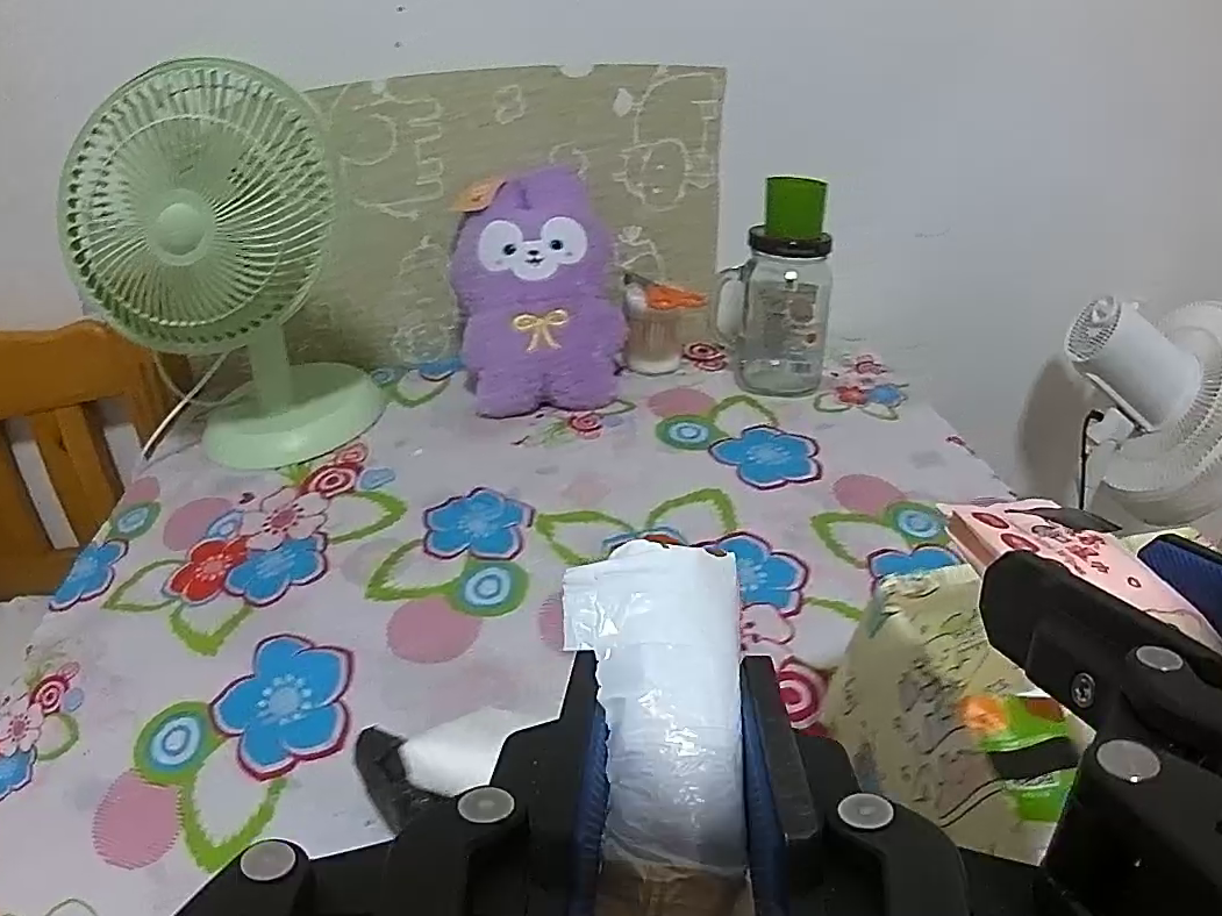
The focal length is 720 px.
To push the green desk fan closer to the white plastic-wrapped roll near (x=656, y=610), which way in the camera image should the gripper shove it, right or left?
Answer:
right
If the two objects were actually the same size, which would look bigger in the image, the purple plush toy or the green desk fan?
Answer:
the green desk fan
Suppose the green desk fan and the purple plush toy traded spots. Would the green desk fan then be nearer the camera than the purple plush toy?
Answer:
no
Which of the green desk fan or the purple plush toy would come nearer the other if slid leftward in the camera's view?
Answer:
the purple plush toy
